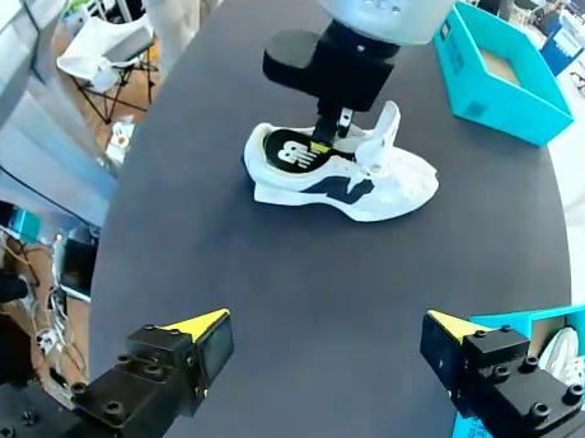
camera range to the spot at pixel x=363, y=334:
13.7 inches
deeper of the spot at pixel x=182, y=150 and the spot at pixel x=157, y=290:
the spot at pixel x=182, y=150
the spot at pixel x=363, y=334 to the spot at pixel x=182, y=150 dist:
16.7 inches
the spot at pixel x=510, y=94 depth estimate:
13.7 inches
